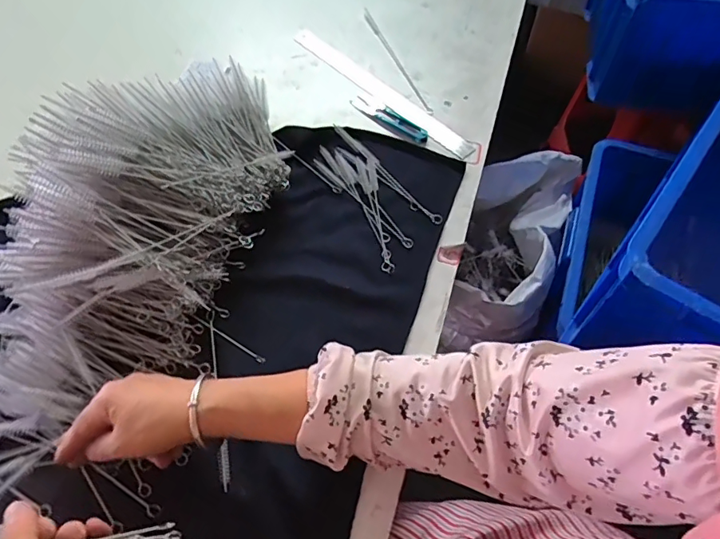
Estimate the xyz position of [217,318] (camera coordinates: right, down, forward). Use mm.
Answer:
(-136, 47, 486)

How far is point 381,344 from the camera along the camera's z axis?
1.619 feet

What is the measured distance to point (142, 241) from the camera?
45.4cm

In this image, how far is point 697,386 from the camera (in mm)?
246

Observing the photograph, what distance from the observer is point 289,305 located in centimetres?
51.1

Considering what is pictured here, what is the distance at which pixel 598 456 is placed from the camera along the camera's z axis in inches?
10.73

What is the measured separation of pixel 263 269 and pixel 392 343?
0.16 m

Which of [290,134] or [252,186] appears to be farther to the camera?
[290,134]

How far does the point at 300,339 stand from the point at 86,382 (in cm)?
19.0

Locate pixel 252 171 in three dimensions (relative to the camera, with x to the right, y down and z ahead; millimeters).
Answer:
(-114, -104, 540)

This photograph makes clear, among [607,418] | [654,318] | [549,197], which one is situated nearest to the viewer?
[607,418]

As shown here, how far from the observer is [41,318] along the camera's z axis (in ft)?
1.47

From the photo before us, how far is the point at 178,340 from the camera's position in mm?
467

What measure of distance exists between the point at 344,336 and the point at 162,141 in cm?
25.9

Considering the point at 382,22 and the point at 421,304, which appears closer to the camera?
the point at 421,304

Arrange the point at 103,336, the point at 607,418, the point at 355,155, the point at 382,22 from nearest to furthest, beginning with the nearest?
the point at 607,418
the point at 103,336
the point at 355,155
the point at 382,22

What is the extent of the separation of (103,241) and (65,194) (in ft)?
0.16

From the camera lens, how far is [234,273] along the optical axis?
0.52 meters

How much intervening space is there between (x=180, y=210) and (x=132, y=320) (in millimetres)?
110

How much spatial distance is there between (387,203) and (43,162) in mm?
335

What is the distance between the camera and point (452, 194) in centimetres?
58.8

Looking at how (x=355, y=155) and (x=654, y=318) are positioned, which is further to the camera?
(x=355, y=155)

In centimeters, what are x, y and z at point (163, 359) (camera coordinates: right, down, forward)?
(-18.0, 8.3, 46.5)
